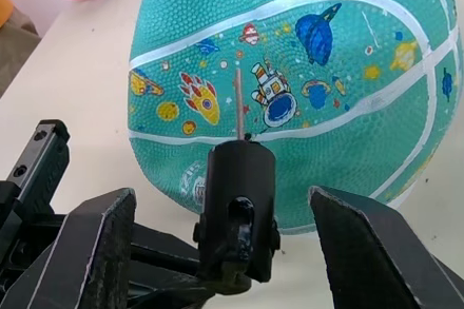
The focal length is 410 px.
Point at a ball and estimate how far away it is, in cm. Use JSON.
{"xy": [334, 19], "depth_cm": 14.7}
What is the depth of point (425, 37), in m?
0.15
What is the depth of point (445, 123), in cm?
16.7
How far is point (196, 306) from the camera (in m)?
0.15
